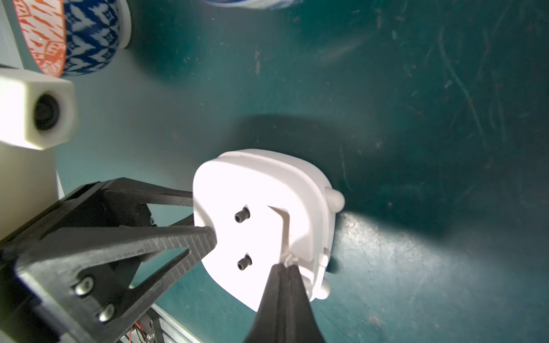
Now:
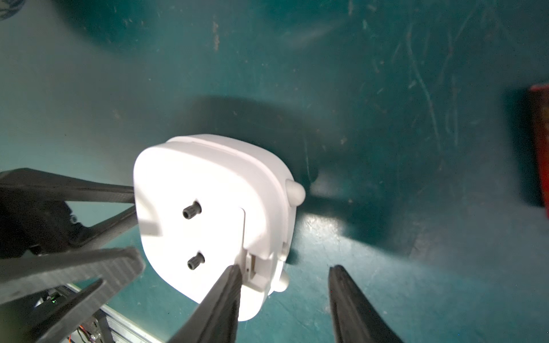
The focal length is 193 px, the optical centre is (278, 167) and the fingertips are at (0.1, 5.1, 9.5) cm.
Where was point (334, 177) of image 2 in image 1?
[371, 180]
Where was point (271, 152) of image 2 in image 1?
[310, 162]
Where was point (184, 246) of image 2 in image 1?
[235, 248]
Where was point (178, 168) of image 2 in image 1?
[230, 176]
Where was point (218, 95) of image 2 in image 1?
[259, 113]
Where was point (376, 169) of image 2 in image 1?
[415, 171]
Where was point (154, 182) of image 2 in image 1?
[211, 192]
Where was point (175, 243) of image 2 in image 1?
[227, 245]
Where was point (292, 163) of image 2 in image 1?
[328, 169]
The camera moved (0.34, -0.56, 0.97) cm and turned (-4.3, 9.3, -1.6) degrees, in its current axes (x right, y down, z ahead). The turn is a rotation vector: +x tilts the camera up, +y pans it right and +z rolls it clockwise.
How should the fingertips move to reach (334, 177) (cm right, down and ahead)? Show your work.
Match in image 1: (371, 180)
Lens distortion: small
With the camera's turn undone = (371, 180) rotated by (4.3, -9.3, 1.6) degrees = (335, 167)
Shift in y = 167 - 177 = -10 px
Pixels from centre = 167 - 167 = 0 px
Depth = (focal length * move down - pixels from centre * move ahead) / shift = (193 * (-0.56) - 0 * 0.97) / (-10) = (-108.08 - 0) / (-10) = -108.08 / (-10) = 10.8 cm
Right of the camera = (x - centre x) * depth / focal length = (334 - 278) * 10.8 / 193 = 3.1 cm
Down from the camera = (y - centre y) * depth / focal length = (177 - 167) * 10.8 / 193 = 0.6 cm
Offset = (right, down, depth) - fingertips = (3.1, 0.6, 10.8) - (0.1, 5.1, 9.5) = (3.0, -4.5, 1.3) cm
Between the fingers? no
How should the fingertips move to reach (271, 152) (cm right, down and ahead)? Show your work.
Match in image 1: (310, 162)
Lens distortion: small
With the camera's turn undone = (310, 162) rotated by (4.3, -9.3, 1.6) degrees = (279, 148)
Shift in x = 279 - 271 = 8 px, too small to triangulate
Depth by eye: about 12.0 cm
Right of the camera = (x - centre x) * depth / focal length = (271 - 278) * 12.0 / 193 = -0.4 cm
Down from the camera = (y - centre y) * depth / focal length = (152 - 167) * 12.0 / 193 = -0.9 cm
Offset = (right, down, depth) - fingertips = (-0.4, -0.9, 12.0) - (0.1, 5.1, 9.5) = (-0.5, -6.0, 2.5) cm
Between the fingers? no
